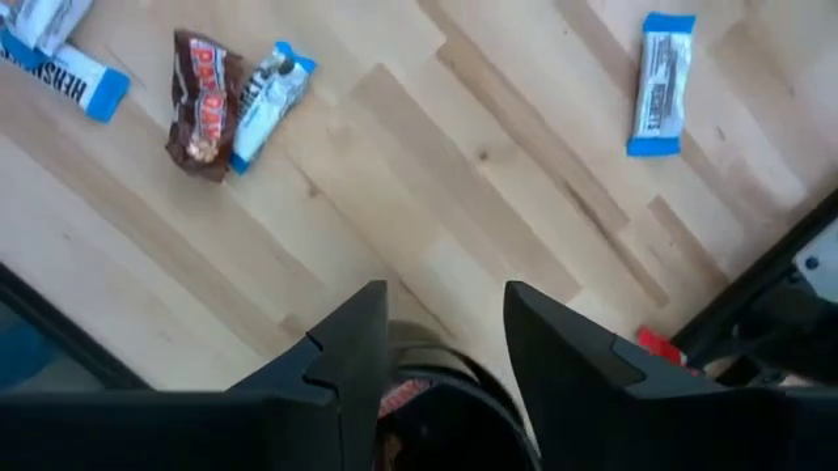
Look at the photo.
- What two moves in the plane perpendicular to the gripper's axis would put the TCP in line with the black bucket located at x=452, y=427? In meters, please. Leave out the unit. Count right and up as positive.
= (0.015, -0.186)
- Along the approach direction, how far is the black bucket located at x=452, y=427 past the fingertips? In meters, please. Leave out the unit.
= 0.144
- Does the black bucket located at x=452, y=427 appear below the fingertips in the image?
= yes
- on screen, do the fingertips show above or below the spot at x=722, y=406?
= above
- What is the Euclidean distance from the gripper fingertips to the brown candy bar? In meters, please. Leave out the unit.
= 0.224
